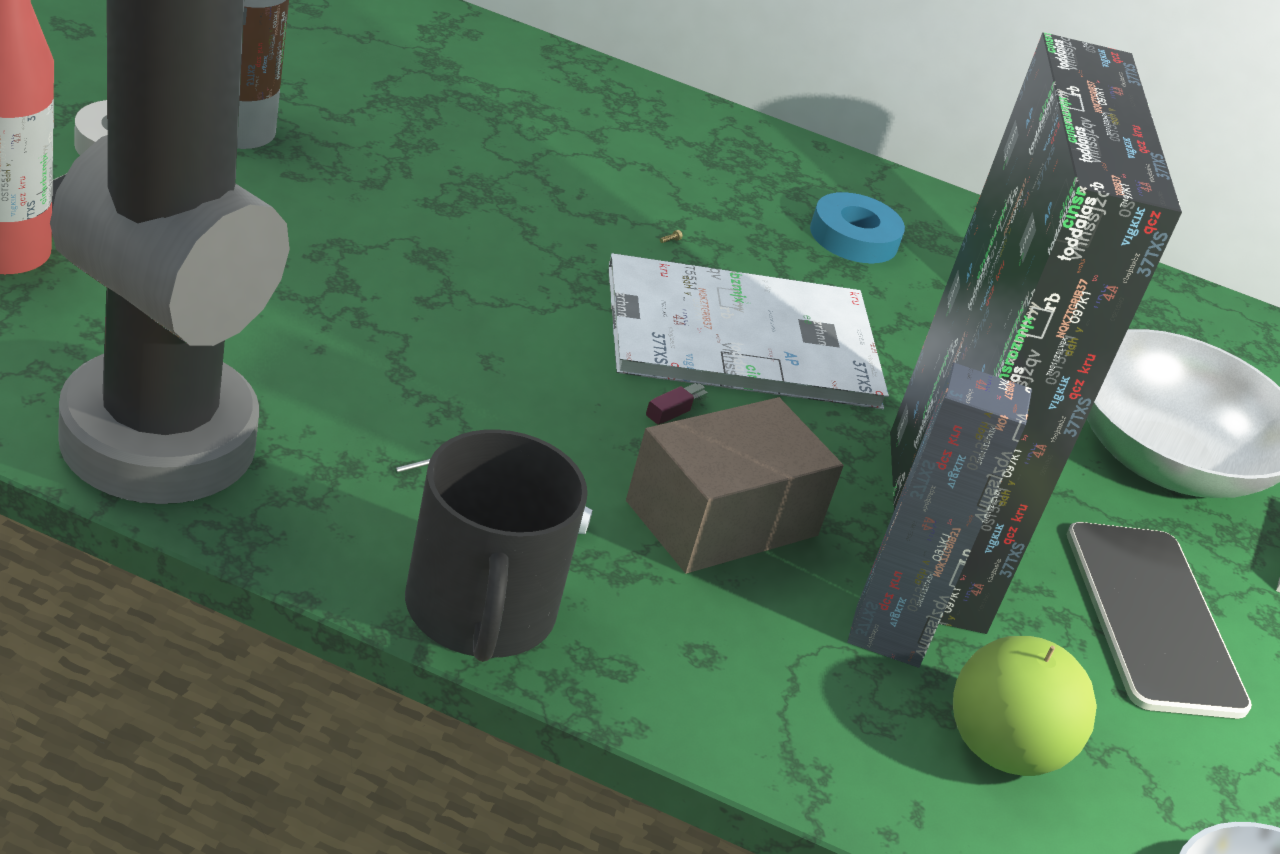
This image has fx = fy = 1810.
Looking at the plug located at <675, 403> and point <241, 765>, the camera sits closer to the plug located at <675, 403>.
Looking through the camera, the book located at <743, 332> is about 127 centimetres away.
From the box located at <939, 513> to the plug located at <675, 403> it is 25 centimetres.
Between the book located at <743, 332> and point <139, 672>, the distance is 92 centimetres.
